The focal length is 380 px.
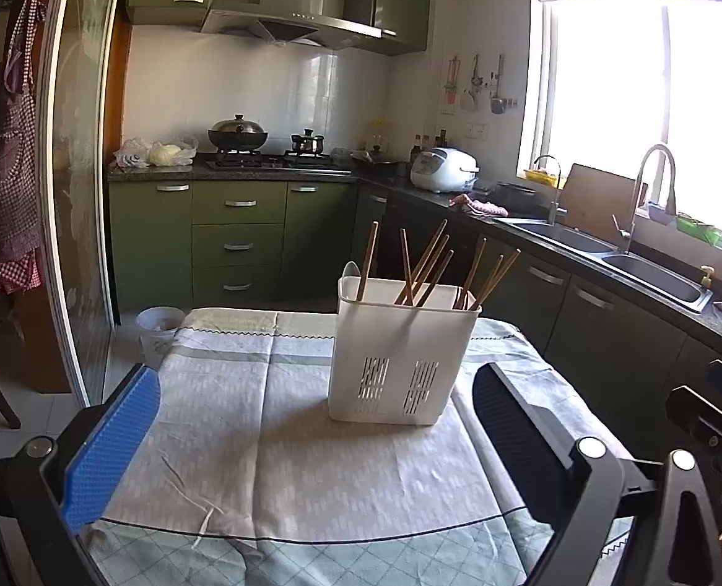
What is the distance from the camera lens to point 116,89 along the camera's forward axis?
1464mm

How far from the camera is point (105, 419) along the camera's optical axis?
7.6 cm

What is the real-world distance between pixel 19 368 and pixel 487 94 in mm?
2720

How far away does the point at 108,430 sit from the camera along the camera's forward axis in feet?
0.246

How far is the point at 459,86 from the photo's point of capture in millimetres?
1947

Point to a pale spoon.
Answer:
[350, 271]

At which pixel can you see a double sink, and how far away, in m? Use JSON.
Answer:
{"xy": [628, 260], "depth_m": 1.120}

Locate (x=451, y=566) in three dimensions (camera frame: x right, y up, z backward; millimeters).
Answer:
(86, -240, -265)

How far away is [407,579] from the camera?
251 millimetres

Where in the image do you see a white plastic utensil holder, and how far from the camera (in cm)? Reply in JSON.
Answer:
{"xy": [402, 355], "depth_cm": 38.8}

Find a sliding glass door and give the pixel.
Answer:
[82, 167]

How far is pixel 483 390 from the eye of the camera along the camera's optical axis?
111 mm

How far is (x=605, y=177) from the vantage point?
131.4cm

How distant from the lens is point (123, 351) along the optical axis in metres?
1.495

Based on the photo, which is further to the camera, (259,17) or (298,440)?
(259,17)

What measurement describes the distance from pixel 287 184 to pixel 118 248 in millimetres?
892

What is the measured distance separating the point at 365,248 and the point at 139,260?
1.162 m

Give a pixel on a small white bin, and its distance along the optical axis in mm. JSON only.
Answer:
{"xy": [156, 327], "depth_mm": 1555}

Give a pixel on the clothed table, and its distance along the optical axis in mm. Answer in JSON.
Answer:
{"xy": [256, 476], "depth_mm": 332}

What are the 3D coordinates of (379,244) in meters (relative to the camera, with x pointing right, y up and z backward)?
(0.094, 0.239, -1.868)

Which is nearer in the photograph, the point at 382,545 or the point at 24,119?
the point at 382,545

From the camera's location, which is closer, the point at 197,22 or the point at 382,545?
the point at 382,545

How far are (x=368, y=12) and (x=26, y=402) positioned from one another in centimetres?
265.0
